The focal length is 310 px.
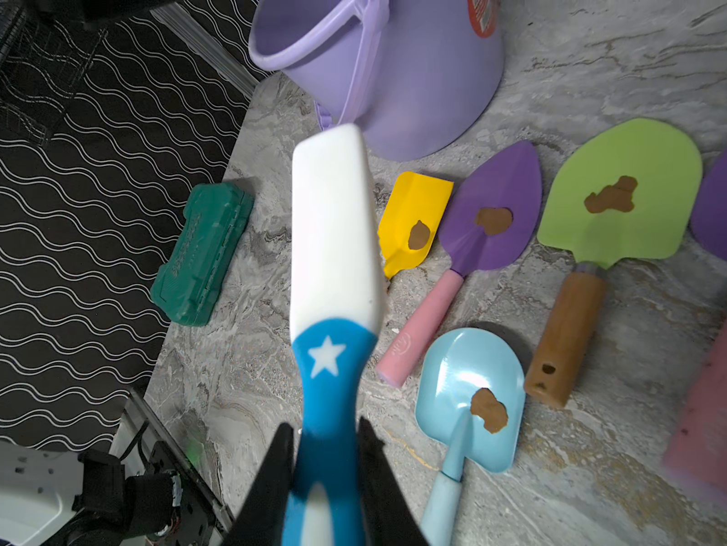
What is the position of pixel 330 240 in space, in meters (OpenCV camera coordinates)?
(-0.013, -0.011, 0.111)

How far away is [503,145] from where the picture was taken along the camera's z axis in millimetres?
298

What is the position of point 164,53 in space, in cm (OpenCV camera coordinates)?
(-43.3, -44.4, 60.0)

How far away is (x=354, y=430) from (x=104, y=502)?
0.407 metres

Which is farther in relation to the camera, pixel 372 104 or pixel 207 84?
pixel 207 84

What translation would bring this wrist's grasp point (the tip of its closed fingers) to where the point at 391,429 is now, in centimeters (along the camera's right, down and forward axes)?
(3.4, 7.8, 17.9)

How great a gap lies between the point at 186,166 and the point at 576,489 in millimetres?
779

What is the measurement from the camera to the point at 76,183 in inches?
19.49

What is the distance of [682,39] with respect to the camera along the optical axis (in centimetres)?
24.7

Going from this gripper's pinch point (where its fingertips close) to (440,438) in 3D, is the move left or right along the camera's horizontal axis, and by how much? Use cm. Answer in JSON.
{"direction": "right", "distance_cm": 6.9}

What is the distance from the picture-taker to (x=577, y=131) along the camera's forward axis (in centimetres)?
26.6

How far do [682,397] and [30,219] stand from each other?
800 mm

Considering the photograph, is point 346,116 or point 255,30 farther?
point 255,30

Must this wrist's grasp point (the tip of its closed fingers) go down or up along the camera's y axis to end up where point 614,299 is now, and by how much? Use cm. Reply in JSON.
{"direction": "up", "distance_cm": 3.3}

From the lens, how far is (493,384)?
0.237 metres

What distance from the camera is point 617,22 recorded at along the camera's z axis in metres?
0.275

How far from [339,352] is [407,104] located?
238mm

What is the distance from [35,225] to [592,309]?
75.3 centimetres

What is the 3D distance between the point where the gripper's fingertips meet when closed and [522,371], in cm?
16.9

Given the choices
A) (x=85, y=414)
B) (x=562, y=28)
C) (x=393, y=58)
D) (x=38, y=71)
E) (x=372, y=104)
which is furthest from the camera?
(x=85, y=414)

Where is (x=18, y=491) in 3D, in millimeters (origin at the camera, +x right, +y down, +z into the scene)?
(-321, 190, 247)

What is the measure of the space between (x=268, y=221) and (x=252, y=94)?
1.308 ft

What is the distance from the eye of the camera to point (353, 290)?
102 millimetres

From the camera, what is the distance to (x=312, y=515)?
7.2 centimetres

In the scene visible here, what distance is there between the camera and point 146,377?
618mm

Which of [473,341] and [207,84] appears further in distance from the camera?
[207,84]

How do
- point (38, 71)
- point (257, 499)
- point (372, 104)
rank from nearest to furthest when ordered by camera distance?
point (257, 499), point (372, 104), point (38, 71)
